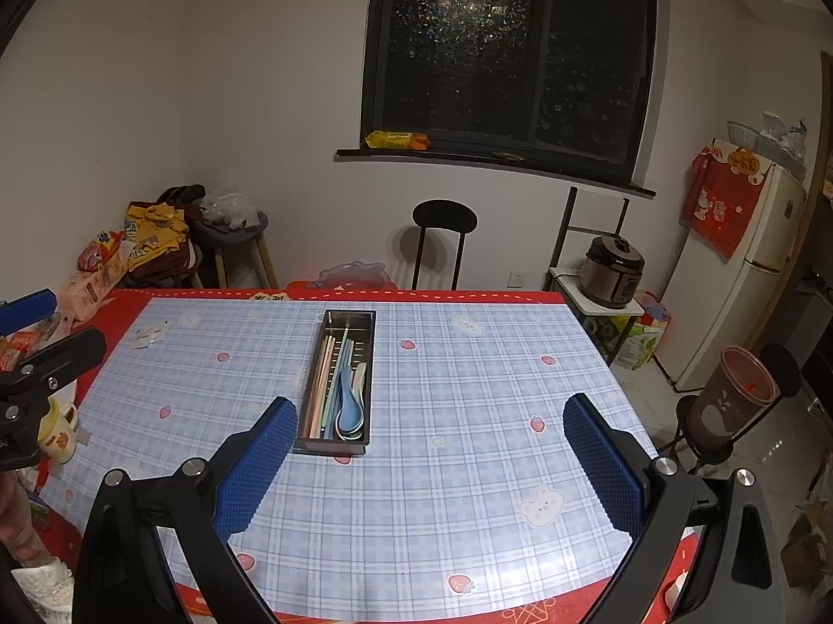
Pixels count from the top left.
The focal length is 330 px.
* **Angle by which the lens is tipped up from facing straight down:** 53 degrees
